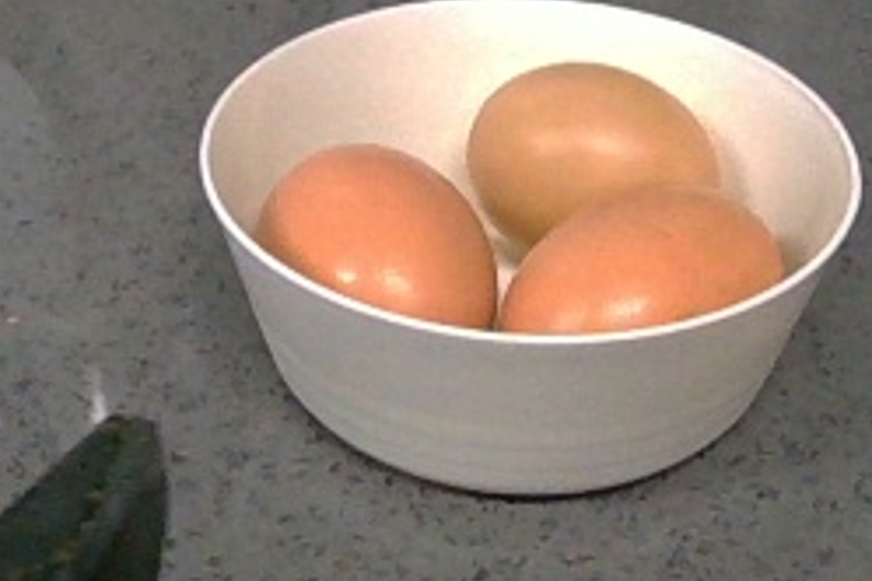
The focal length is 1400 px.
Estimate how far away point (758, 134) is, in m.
0.276
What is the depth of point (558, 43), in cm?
29.8
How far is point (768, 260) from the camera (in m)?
0.236
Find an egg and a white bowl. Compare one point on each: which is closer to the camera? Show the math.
Egg: pixel (362, 218), depth ≈ 24.1 cm
White bowl: pixel (478, 411), depth ≈ 21.7 cm
Depths: 21.7 < 24.1
Closer: white bowl
